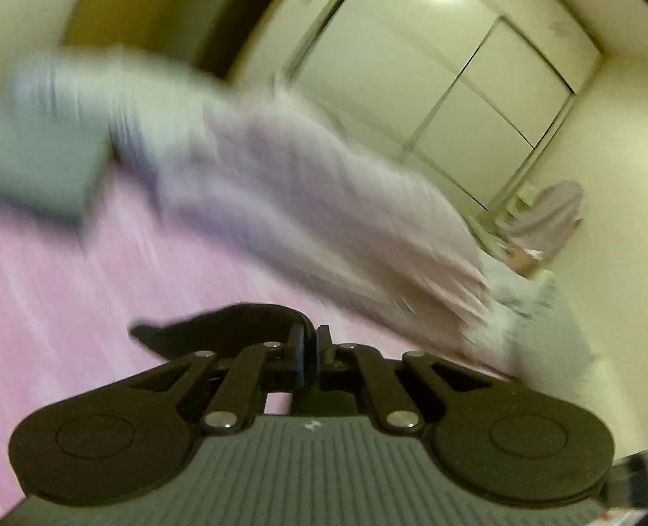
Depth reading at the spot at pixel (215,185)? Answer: about 20.5 inches
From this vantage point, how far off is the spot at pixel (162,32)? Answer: about 58.1 inches
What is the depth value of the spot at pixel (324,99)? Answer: about 68.5 inches
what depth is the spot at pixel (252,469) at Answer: about 1.8 inches
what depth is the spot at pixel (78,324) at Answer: about 11.7 inches
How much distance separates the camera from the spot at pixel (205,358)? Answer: about 3.5 inches
